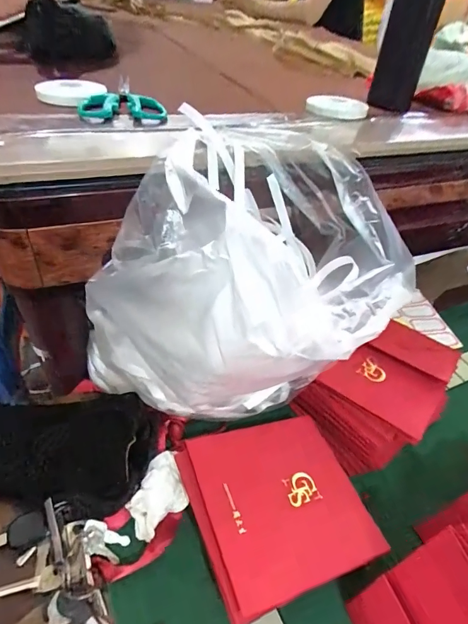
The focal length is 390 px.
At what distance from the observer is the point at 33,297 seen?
902 mm

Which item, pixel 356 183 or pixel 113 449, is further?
pixel 113 449

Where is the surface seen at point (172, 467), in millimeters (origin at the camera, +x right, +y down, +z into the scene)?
(-59, 149, 377)

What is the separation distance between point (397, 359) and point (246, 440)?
0.19 m

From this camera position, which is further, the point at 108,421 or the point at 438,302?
the point at 438,302

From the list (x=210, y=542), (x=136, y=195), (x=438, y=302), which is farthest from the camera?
(x=438, y=302)

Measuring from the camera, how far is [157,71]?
1.01 m

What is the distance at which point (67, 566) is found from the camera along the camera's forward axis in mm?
333

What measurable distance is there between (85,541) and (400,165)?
20.46 inches

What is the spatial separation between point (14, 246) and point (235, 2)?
1258mm

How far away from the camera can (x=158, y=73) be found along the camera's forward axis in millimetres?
1013

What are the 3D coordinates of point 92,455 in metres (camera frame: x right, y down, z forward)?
(-0.152, 0.154, 0.422)

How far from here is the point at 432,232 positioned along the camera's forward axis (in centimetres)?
57.2

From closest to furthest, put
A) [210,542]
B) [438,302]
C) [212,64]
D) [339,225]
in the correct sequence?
[210,542] → [339,225] → [438,302] → [212,64]

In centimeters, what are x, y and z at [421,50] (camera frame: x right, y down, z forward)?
(25.0, -35.0, 52.5)

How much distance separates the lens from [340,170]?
1.100 ft

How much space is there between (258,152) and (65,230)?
20.1 cm

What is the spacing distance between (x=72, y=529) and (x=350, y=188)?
386 mm

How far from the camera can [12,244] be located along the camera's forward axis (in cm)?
35.3

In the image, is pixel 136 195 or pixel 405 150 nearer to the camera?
pixel 136 195

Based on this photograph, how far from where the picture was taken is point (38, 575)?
0.34 meters

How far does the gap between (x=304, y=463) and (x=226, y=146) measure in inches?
12.37

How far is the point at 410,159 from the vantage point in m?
0.47
